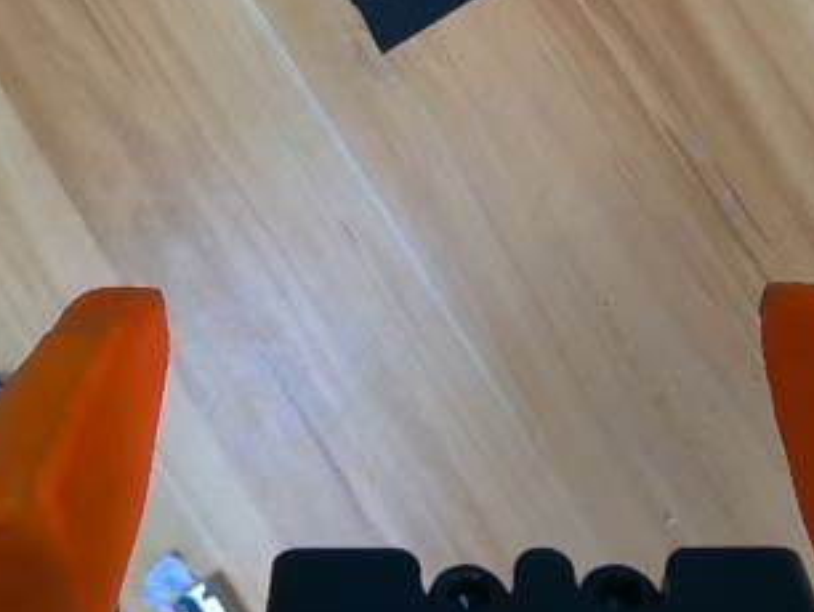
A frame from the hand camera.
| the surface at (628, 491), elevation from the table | 0.000 meters |
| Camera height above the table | 0.356 meters |
